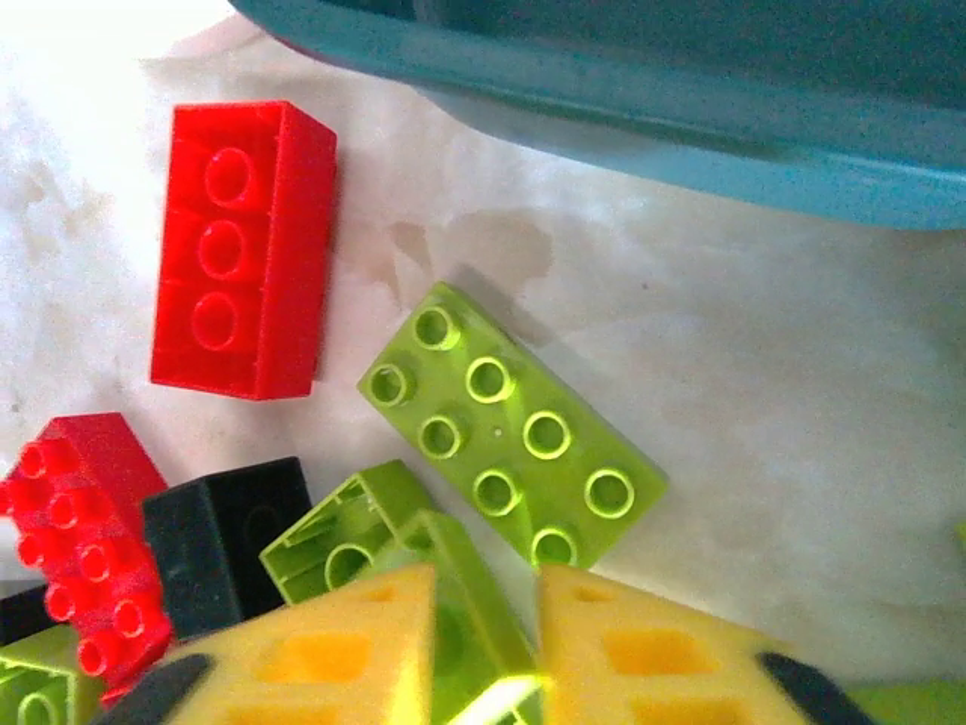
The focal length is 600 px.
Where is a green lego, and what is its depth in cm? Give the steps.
Pixel: (524, 449)
Edge pixels: (395, 336), (619, 537)
Size in pixels = √((619 - 395)² + (537 - 336)²) = 301 px
Real size ≈ 6.2 cm
Distance from the camera = focal length × real size / size in pixels = 600 × 6.2 / 301 = 12.4 cm
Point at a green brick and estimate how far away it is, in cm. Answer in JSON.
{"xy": [46, 687], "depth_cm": 15.2}
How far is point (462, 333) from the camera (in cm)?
12.5
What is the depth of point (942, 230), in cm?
10.5
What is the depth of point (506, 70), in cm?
6.4
